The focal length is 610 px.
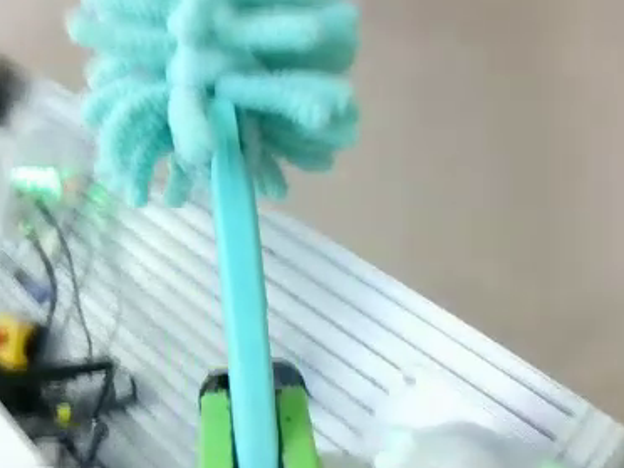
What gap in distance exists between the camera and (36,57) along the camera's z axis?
0.775m

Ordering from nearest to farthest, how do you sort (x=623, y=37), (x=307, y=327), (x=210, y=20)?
(x=210, y=20) < (x=623, y=37) < (x=307, y=327)

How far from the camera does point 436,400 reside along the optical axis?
23.79 inches

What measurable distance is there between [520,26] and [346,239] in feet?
0.776

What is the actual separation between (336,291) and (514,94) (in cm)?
29.8

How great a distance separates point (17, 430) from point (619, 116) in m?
0.905

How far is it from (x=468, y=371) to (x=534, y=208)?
0.216 metres

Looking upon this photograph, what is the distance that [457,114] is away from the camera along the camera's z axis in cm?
48.6

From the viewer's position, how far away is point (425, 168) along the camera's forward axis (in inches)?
19.72

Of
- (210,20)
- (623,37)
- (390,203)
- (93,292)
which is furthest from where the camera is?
(93,292)

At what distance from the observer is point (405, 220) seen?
1.669 feet

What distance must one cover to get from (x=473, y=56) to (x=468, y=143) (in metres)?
0.073

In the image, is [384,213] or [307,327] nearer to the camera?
[384,213]

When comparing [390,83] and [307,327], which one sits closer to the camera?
[390,83]

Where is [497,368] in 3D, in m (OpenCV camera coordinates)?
(0.186, 0.130, 0.578)

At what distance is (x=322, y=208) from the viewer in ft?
1.839

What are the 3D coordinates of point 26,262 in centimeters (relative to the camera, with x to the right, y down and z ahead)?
(-46.6, 4.5, 92.5)

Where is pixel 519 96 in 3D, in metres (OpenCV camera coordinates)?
(0.164, -0.107, 0.455)

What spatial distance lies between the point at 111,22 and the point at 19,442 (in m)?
0.881

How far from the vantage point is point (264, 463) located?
11.4cm

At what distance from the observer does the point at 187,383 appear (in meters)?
0.737

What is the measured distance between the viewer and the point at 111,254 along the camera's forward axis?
0.834 meters

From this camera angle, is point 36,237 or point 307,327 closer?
point 307,327
